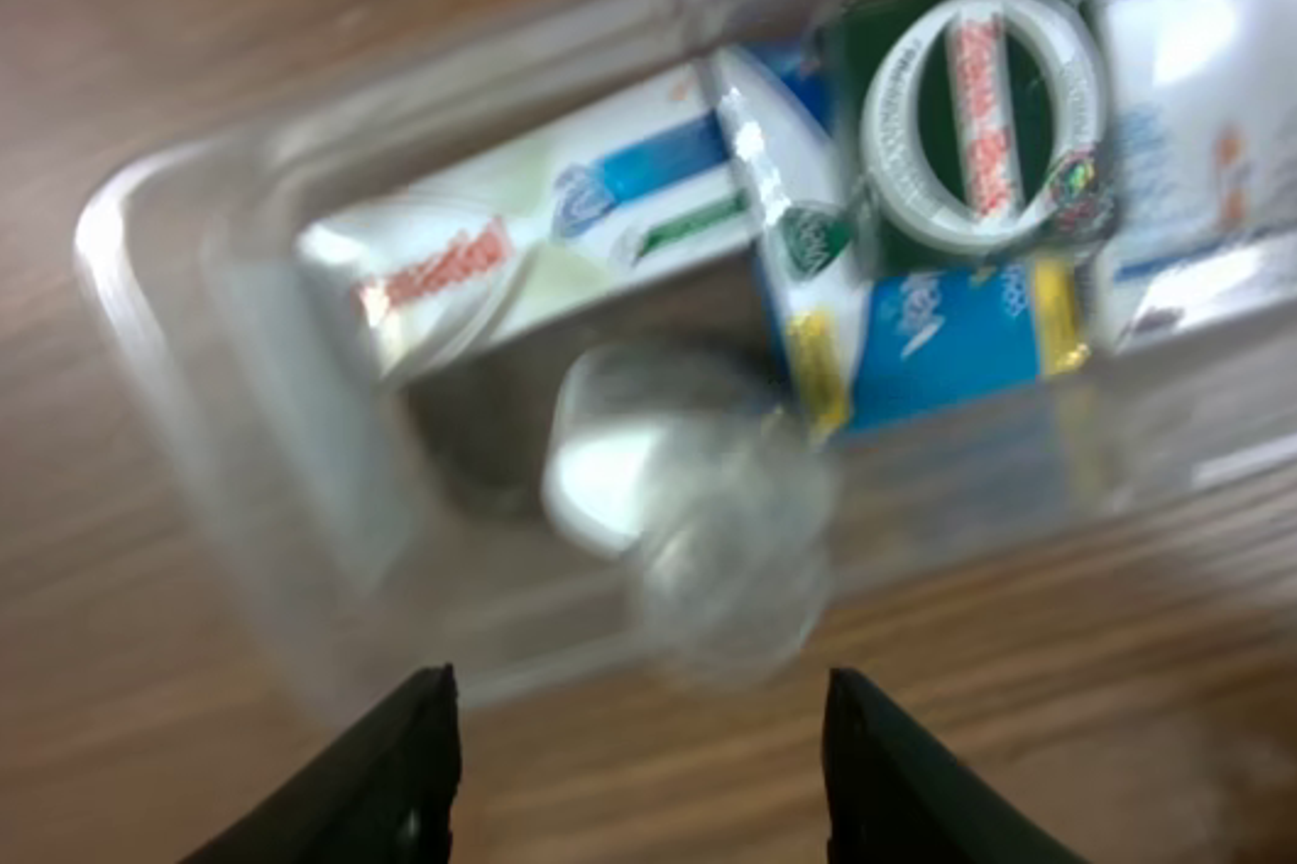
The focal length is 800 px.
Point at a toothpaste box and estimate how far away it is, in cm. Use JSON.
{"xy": [598, 204], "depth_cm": 21.7}
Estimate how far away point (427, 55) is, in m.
0.24
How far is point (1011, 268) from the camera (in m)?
0.21
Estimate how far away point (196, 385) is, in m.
0.26
